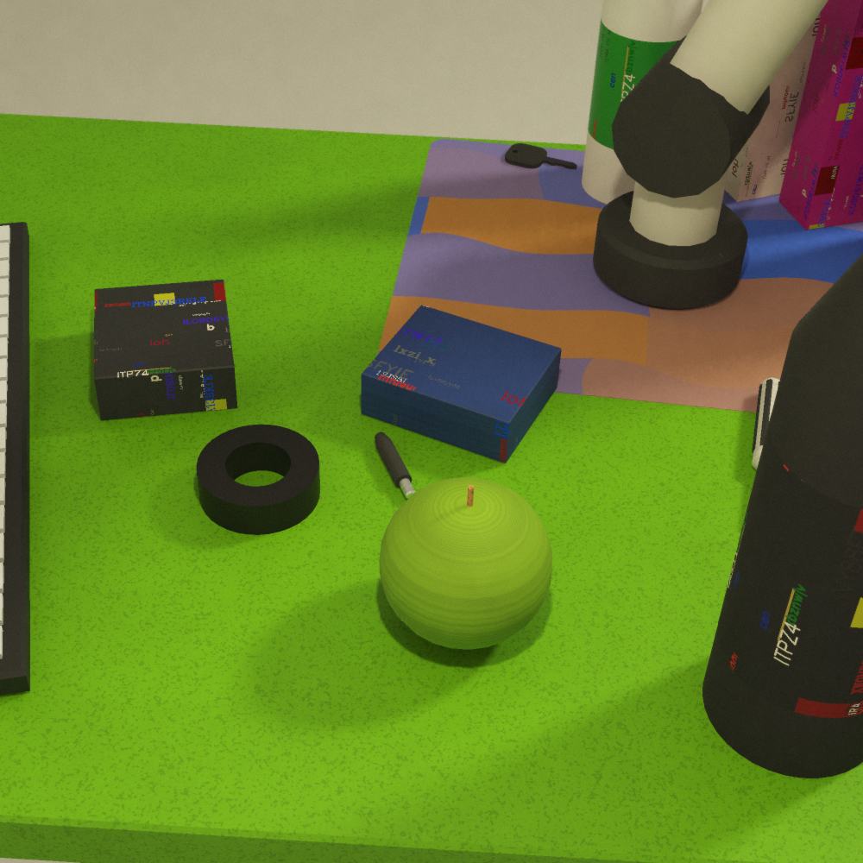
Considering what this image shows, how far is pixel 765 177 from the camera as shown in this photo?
896 mm

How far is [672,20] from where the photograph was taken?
0.809 meters

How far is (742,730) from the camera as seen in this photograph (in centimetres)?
55.8

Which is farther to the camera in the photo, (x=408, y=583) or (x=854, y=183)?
(x=854, y=183)

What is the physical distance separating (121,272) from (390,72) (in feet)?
7.465

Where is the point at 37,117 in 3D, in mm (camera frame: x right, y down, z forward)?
(-277, -220, 959)

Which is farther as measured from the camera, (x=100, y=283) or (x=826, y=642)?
(x=100, y=283)

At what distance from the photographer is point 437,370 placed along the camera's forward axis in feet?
2.326

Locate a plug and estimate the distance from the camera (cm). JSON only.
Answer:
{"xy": [394, 463], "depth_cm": 68.3}

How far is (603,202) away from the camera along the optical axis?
2.937 feet

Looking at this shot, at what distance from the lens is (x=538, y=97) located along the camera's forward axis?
2.917m

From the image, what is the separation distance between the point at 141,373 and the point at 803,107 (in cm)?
44.7

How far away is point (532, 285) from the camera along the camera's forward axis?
32.32 inches

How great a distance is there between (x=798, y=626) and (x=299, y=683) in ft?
0.696

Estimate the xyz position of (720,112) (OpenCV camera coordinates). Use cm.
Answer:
(15.2, -16.8, 72.0)

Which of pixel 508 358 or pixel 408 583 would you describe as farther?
pixel 508 358

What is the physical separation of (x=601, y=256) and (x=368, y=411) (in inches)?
7.46

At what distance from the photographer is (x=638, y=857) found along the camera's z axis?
0.529 meters

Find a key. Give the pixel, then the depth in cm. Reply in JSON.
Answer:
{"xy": [532, 157], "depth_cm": 93.2}
